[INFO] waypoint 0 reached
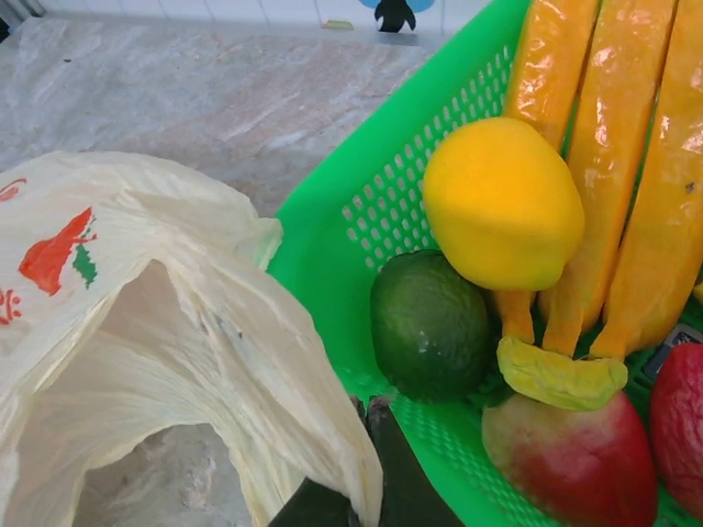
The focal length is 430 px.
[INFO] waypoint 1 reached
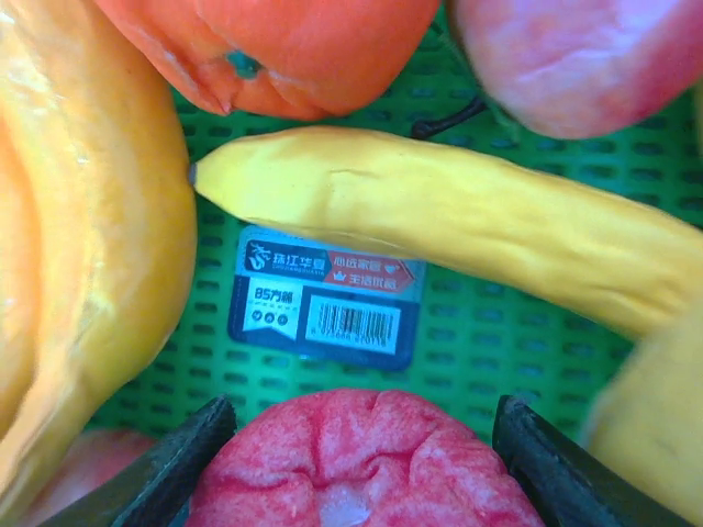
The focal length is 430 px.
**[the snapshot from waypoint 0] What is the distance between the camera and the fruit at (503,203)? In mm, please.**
169 mm

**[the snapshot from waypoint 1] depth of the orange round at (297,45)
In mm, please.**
69 mm

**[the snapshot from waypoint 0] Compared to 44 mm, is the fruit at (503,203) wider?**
yes

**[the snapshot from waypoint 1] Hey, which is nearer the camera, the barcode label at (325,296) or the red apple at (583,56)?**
the red apple

